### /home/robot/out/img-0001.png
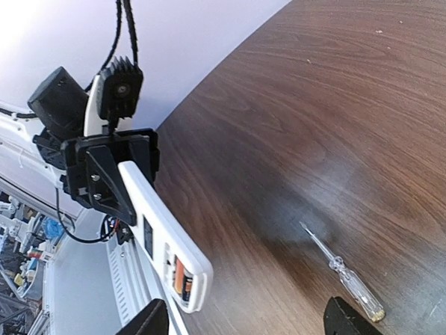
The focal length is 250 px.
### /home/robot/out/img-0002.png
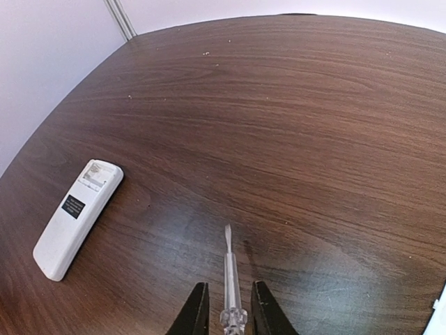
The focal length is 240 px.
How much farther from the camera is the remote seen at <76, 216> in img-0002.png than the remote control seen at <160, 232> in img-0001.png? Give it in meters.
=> 0.036m
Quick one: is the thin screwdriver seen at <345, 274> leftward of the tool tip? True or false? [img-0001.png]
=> False
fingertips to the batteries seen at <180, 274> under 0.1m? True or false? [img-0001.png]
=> True
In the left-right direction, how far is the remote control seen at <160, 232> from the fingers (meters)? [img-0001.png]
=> Left by 0.053m
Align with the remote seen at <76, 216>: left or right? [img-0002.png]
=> Left
